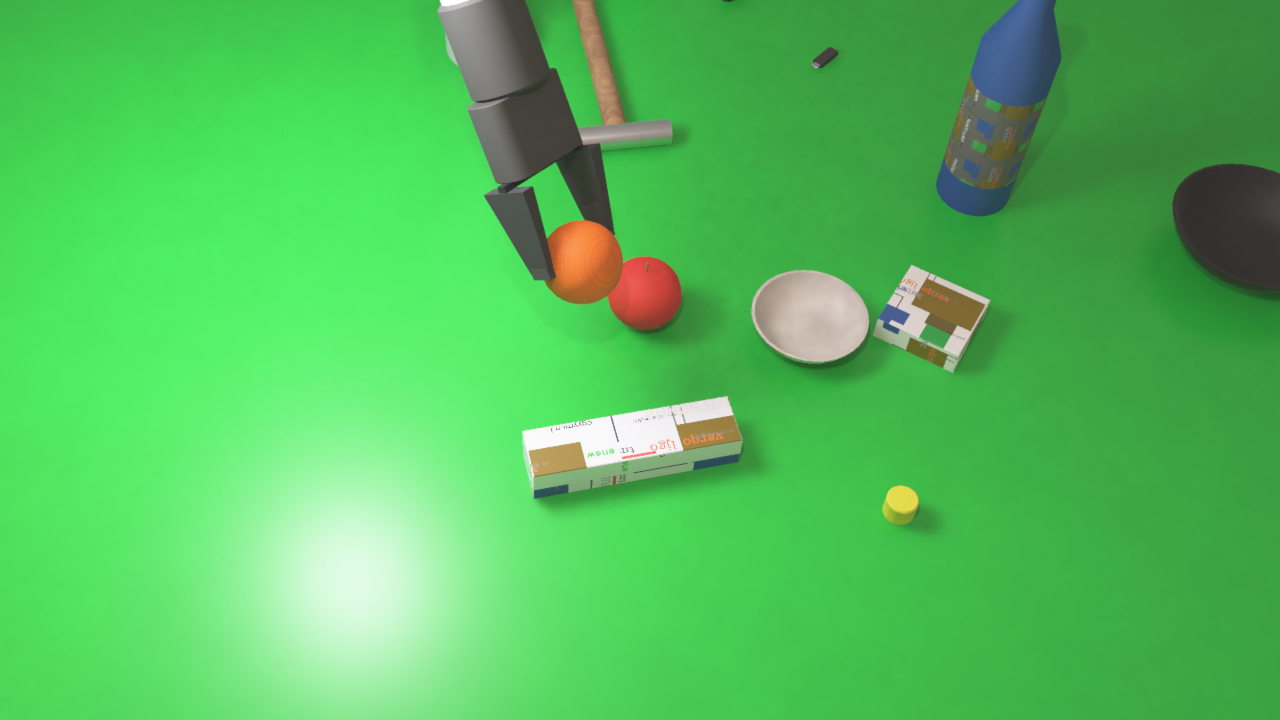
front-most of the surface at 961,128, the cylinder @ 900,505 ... The cylinder @ 900,505
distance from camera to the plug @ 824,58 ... 155.1 centimeters
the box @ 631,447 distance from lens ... 118.8 centimeters
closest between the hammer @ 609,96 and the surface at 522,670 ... The surface at 522,670
